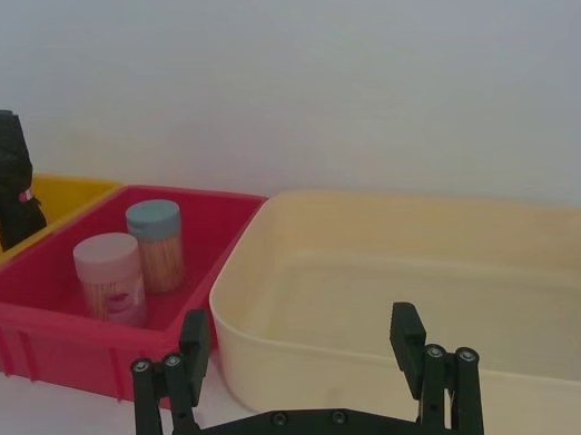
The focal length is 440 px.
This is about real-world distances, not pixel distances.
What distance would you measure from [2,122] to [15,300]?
0.17 meters

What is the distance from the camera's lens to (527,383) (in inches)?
9.11

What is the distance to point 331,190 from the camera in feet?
1.55

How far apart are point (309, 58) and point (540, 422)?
38.1cm

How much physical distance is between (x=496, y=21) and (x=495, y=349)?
304 millimetres

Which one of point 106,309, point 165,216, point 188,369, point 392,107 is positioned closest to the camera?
point 188,369

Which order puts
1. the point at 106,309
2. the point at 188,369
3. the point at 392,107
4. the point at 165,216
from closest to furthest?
the point at 188,369 → the point at 106,309 → the point at 165,216 → the point at 392,107

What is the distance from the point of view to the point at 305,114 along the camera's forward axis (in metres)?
0.49

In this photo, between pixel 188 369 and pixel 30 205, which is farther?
pixel 30 205

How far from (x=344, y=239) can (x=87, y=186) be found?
0.31 meters

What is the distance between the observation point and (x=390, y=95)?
46.9 centimetres

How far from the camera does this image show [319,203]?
0.47 m

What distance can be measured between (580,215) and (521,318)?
0.13 metres

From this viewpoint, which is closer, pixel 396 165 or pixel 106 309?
pixel 106 309

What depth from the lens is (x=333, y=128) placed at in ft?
1.63

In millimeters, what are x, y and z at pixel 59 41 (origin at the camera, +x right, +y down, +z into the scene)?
(-275, -210, 512)

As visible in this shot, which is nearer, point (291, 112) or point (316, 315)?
point (316, 315)

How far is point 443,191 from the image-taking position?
1.640ft

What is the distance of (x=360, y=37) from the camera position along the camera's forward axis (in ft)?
1.48

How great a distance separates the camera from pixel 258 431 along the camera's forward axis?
0.11 m

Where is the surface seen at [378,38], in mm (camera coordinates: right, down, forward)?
(90, -183, 447)

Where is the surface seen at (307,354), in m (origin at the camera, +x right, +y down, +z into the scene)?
(0.010, 0.078, 0.249)

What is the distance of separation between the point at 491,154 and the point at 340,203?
0.564ft
